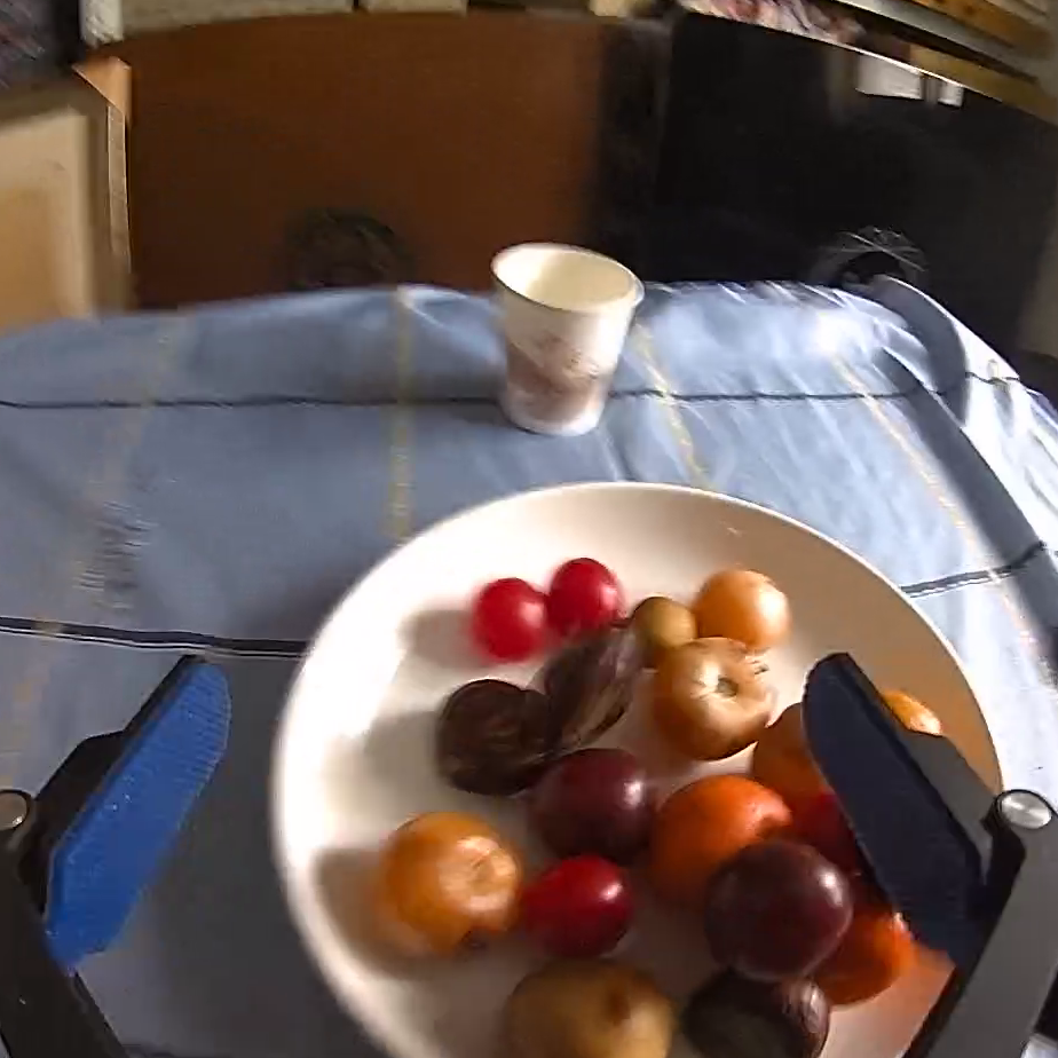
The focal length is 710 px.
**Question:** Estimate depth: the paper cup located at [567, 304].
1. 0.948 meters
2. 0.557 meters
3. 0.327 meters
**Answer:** 3. 0.327 meters

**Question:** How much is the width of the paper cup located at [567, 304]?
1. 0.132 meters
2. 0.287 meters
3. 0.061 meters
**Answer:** 3. 0.061 meters

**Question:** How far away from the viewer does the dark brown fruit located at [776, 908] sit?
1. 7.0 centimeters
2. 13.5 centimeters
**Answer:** 2. 13.5 centimeters

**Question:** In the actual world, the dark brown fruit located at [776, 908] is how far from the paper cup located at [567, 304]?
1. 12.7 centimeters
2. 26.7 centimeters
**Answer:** 2. 26.7 centimeters

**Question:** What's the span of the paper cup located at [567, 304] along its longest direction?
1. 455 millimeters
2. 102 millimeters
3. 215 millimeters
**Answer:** 2. 102 millimeters

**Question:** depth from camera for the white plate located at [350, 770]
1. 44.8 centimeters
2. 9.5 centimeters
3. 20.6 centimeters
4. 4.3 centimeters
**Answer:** 3. 20.6 centimeters

